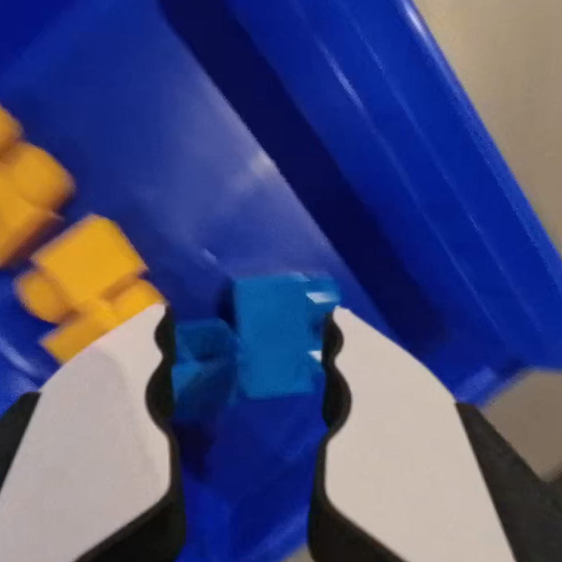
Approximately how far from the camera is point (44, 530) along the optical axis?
0.06 metres

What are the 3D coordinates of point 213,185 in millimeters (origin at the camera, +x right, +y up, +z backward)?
(-38, 50, -261)

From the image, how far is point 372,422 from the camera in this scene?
86 mm

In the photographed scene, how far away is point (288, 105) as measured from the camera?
26.4 cm

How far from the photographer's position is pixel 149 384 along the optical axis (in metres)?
0.09

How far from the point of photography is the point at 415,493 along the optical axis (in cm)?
7.1

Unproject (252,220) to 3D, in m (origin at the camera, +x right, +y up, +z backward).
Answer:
(-0.017, 0.032, -0.266)

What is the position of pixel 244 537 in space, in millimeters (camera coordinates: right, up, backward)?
(-22, -149, -248)

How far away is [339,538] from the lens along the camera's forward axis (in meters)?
0.07

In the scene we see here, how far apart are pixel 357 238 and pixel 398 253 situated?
2.6 centimetres

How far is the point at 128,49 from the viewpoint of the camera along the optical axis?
0.816 feet

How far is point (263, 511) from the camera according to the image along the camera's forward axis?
259mm

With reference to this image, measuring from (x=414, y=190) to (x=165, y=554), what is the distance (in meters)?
0.20

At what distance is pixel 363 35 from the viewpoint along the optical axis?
0.626ft
